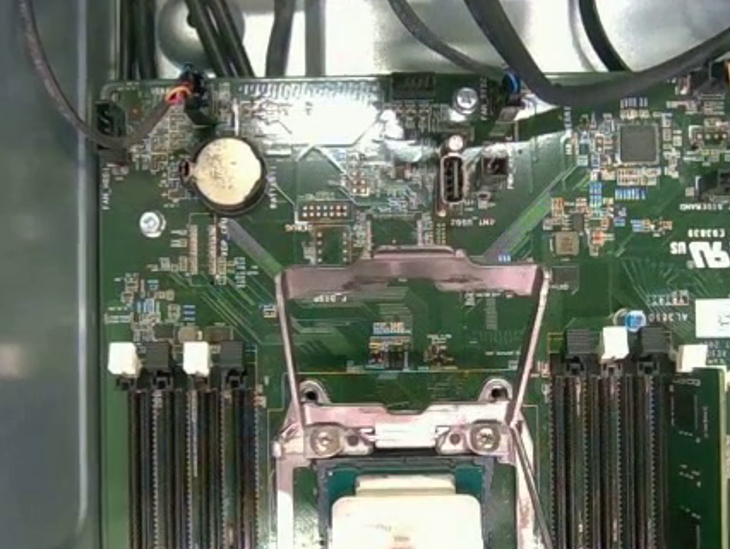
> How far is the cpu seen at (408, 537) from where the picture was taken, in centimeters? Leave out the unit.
18.2
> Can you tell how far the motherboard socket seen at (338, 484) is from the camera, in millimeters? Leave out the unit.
193
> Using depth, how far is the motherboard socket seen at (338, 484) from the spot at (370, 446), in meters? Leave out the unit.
0.014
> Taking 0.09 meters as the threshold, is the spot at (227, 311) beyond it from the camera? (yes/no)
Yes.
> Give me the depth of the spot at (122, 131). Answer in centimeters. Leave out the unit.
20.9
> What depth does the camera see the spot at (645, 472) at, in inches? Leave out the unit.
7.7
